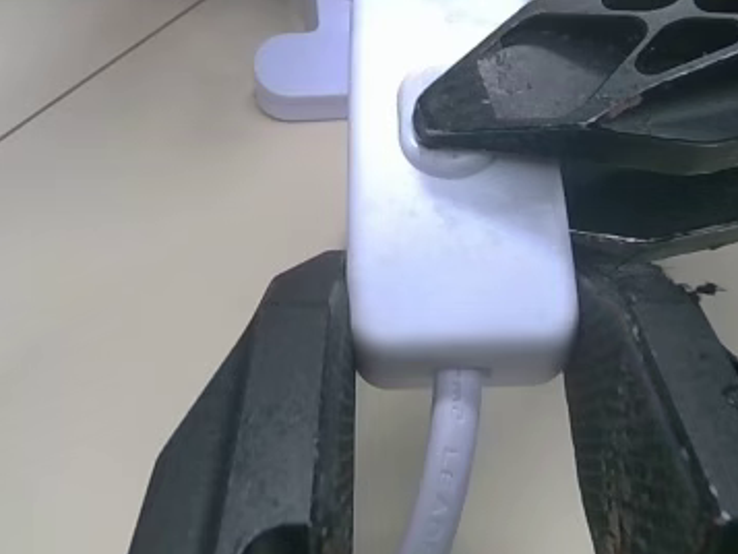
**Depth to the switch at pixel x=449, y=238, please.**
3.4 inches

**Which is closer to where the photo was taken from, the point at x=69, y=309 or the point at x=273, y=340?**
the point at x=273, y=340

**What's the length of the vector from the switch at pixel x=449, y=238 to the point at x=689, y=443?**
1.3 inches

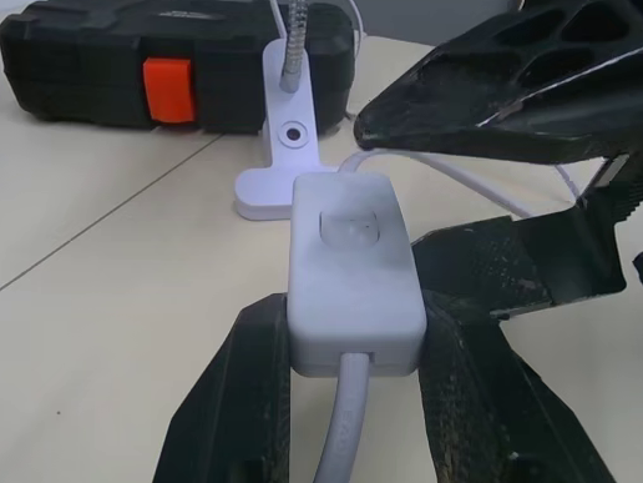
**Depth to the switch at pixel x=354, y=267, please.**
3.5 inches

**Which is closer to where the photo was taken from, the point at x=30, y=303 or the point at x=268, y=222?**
the point at x=30, y=303

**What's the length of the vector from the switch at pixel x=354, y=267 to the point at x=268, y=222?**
7.9 inches

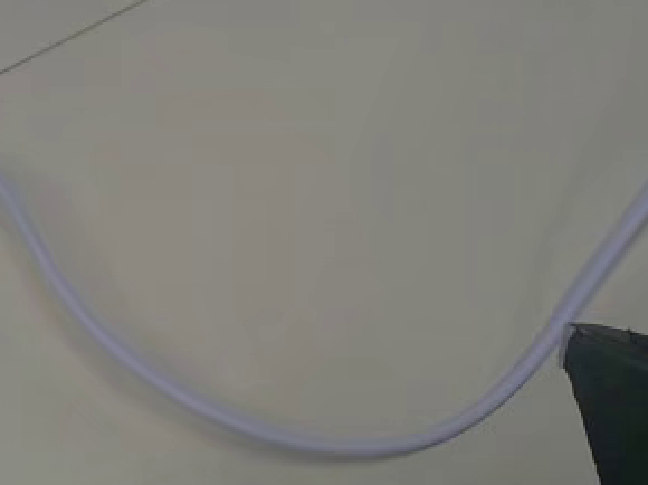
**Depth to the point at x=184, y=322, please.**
8.3 inches

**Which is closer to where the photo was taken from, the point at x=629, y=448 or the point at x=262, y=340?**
the point at x=629, y=448

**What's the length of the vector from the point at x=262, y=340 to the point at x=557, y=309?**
2.6 inches

